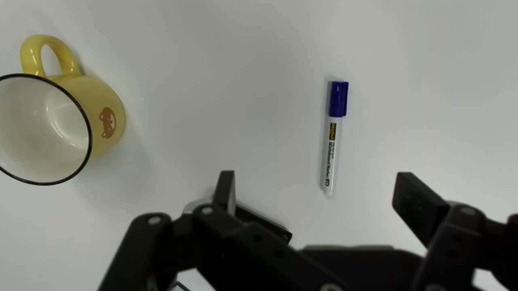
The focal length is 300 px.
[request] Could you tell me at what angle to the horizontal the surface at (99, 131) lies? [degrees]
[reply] 83 degrees
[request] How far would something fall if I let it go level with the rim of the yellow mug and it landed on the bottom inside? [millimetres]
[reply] 79 mm
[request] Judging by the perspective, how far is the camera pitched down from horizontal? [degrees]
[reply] 73 degrees
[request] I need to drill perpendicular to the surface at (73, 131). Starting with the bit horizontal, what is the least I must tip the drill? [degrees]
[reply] 79 degrees
